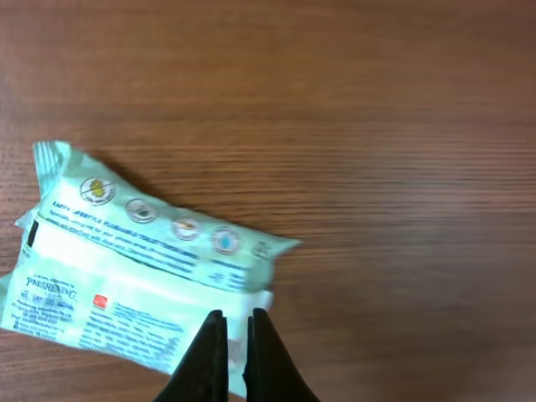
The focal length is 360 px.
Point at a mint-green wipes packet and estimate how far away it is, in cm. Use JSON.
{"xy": [128, 268], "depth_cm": 14.9}
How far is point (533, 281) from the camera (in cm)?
22.0
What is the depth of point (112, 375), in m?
0.175
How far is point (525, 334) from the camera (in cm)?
22.0
